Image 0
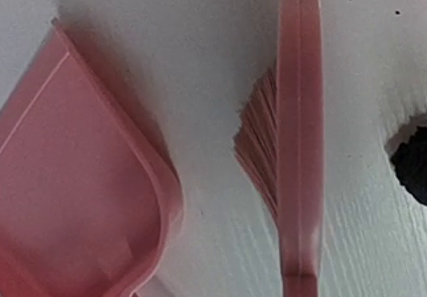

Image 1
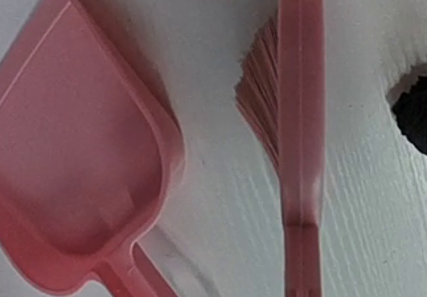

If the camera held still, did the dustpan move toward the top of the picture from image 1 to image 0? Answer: No.
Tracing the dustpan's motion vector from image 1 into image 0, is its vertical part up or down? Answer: Down.
